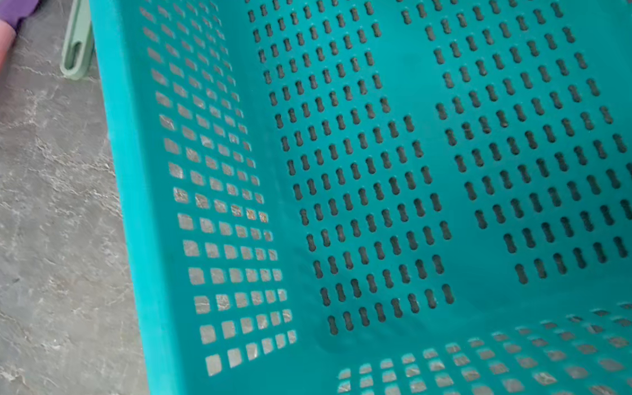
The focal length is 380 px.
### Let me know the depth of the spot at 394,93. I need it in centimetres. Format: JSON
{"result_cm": 23.5}

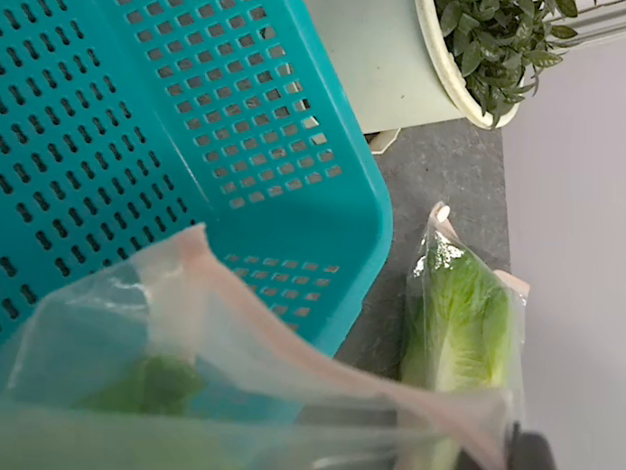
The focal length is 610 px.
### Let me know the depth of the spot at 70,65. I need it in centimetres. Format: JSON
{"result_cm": 35.8}

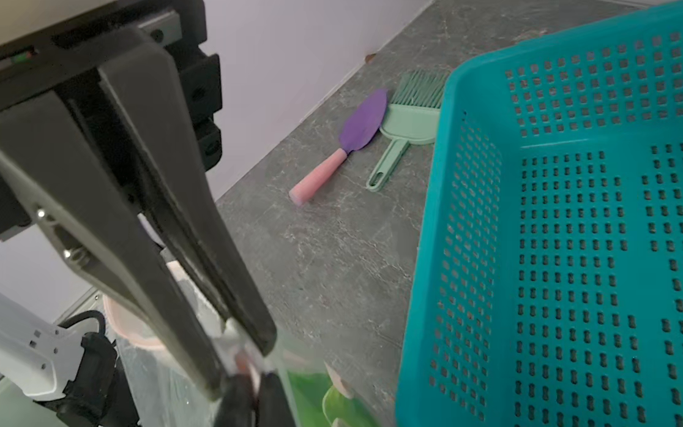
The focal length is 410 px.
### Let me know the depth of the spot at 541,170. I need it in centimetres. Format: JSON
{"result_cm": 47.7}

